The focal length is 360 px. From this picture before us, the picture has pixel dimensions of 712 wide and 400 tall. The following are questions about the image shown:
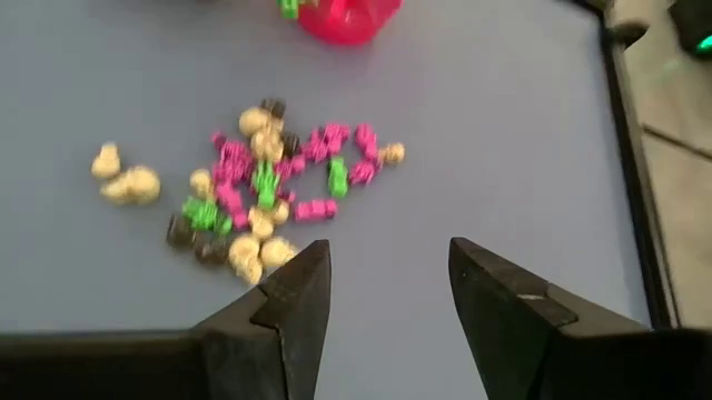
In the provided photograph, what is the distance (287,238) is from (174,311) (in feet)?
0.291

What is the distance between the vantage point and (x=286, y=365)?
0.063 metres

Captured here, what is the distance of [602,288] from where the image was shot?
1.175ft

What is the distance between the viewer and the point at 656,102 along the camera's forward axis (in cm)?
218.4

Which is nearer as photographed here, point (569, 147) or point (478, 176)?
point (478, 176)

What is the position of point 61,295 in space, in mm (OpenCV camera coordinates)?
(-175, 58, 213)

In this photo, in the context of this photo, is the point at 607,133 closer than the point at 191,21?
No

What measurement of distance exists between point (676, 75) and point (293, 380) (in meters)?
3.316

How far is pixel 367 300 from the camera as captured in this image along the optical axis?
274 mm

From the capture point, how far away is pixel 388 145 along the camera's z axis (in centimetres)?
33.6

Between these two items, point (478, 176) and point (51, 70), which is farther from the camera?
point (478, 176)

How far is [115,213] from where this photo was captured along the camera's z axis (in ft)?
0.785

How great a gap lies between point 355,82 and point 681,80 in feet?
10.084

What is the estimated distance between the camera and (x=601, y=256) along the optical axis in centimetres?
37.4

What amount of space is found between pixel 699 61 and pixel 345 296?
357.5 cm

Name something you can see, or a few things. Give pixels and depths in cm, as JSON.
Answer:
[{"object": "pink bowl", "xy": [347, 17], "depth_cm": 34.3}]

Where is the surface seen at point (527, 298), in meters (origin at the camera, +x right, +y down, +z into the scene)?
(0.033, 0.019, 0.068)

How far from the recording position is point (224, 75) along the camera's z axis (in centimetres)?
30.5
